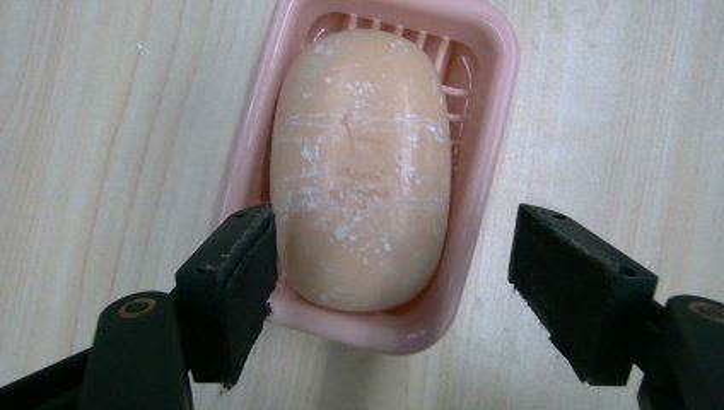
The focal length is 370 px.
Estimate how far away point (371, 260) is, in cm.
11.0
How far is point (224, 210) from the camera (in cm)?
12.5
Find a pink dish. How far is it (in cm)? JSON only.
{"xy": [458, 29], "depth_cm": 12.8}
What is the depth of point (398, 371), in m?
0.15
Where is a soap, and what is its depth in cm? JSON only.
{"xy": [361, 161], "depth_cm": 10.9}
